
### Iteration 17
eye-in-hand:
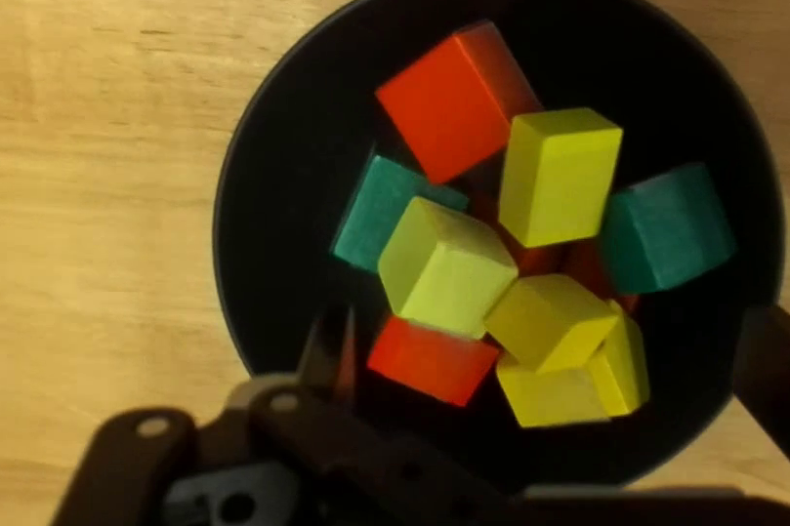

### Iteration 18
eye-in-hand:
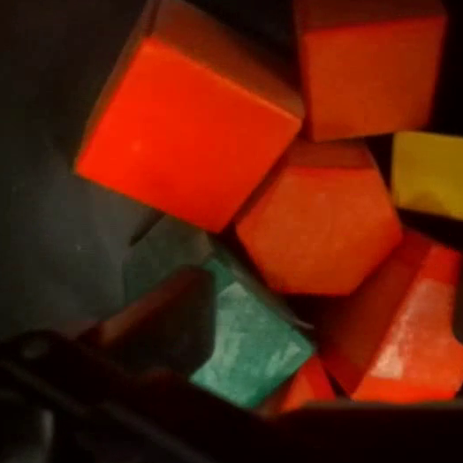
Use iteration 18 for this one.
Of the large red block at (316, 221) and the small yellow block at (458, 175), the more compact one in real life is the small yellow block.
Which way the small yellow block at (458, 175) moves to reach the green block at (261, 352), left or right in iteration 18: left.
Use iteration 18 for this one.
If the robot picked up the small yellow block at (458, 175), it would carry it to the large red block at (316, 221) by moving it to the left in the frame.
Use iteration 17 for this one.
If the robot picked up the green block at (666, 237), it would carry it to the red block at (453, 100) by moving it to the left in the frame.
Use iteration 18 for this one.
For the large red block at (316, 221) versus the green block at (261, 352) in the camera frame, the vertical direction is up.
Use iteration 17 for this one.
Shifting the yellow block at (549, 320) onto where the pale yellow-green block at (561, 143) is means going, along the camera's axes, 0.1 centimeters to the right, 5.1 centimeters up and 1.6 centimeters back.
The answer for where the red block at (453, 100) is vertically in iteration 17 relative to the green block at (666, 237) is up.
